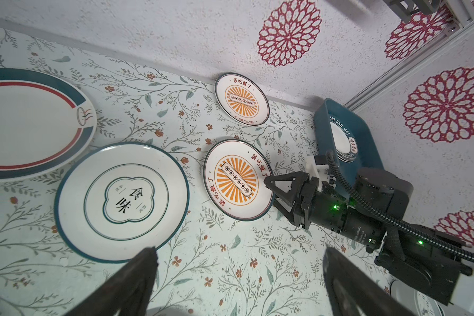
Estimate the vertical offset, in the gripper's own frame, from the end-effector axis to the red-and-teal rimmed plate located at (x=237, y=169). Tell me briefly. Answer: Shift 12.4 cm down.
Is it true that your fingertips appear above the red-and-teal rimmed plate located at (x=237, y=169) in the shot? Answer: No.
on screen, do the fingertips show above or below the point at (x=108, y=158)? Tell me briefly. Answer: The fingertips appear below the point at (x=108, y=158) in the image.
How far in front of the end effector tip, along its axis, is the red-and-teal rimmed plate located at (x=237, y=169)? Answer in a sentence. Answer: The along-axis distance from the fingertips to the red-and-teal rimmed plate located at (x=237, y=169) works out to 29.5 cm.
